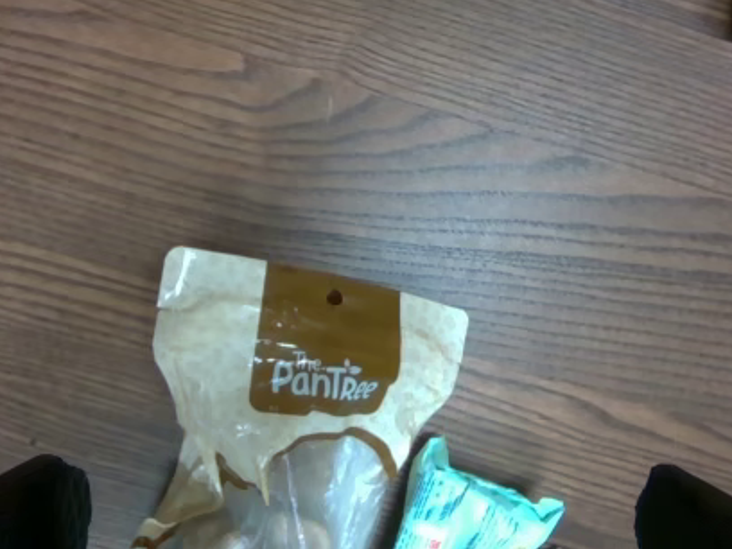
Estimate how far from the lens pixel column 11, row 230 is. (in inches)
I'd estimate 11.4 in.
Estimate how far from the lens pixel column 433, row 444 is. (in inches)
I'd estimate 11.5 in.
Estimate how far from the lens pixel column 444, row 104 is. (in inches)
I'd estimate 12.0 in.
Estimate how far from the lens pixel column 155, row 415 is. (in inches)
I'd estimate 11.7 in.
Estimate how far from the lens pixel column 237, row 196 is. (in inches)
I'd estimate 11.7 in.
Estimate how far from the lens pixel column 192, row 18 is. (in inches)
I'd estimate 11.6 in.
